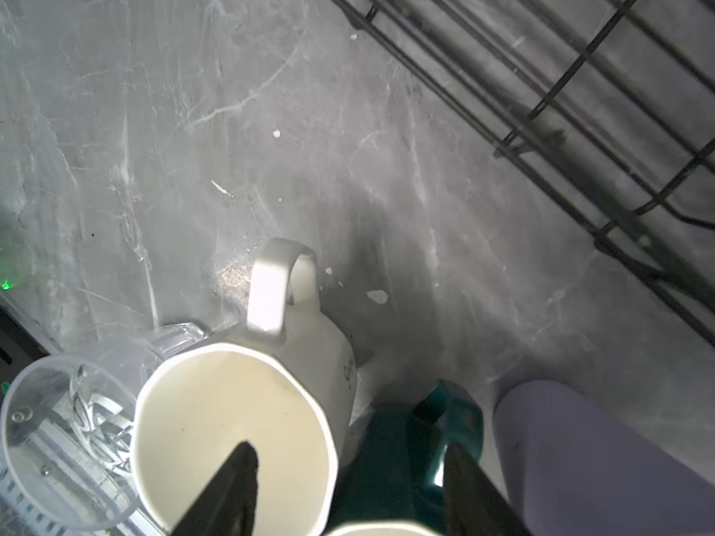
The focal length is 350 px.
The spot at (325, 480) is at a depth of one hundred thirty-six millimetres.
The cups @ (232, 417) is at a depth of one hundred seventy millimetres.
The spot at (425, 354) is at a depth of two hundred thirty-three millimetres.
